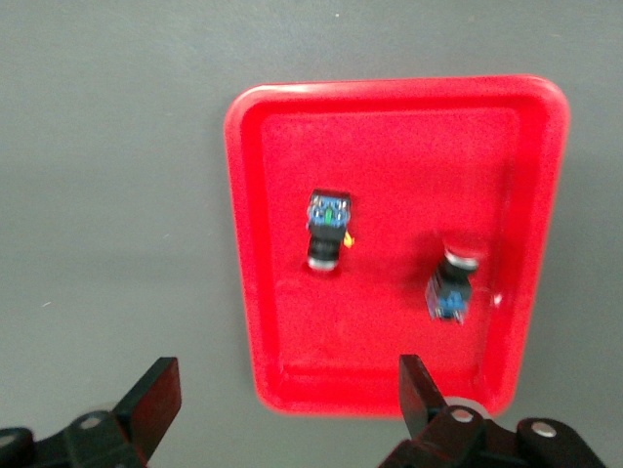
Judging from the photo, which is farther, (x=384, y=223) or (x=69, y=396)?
(x=69, y=396)

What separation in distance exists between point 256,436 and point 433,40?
0.466 m

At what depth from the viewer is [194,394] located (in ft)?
1.467

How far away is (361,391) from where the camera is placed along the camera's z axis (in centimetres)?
41.5

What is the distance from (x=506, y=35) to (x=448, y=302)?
22.0 centimetres

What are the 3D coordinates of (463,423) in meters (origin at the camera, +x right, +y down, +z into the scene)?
(0.041, 0.051, 0.101)

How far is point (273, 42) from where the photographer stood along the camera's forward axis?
30.5 cm

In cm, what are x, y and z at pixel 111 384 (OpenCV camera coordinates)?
(-24.0, 18.1, 45.2)

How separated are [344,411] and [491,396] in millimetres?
154

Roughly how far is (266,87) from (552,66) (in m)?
0.226

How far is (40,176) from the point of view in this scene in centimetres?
36.2

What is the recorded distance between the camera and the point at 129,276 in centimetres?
39.5

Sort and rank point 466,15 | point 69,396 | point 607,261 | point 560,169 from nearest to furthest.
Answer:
point 466,15 < point 560,169 < point 607,261 < point 69,396

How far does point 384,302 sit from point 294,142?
0.594 feet

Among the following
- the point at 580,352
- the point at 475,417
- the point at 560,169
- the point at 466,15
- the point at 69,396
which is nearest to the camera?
the point at 475,417

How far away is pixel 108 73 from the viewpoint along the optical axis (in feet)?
1.061

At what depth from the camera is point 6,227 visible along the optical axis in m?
0.384

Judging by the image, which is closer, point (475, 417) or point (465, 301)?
point (475, 417)

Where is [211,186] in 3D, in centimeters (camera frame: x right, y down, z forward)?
(-9.3, -4.4, 35.3)

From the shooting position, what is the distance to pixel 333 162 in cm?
33.5

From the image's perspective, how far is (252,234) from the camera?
0.339m

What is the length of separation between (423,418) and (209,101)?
0.297 metres

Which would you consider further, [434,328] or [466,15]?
[434,328]
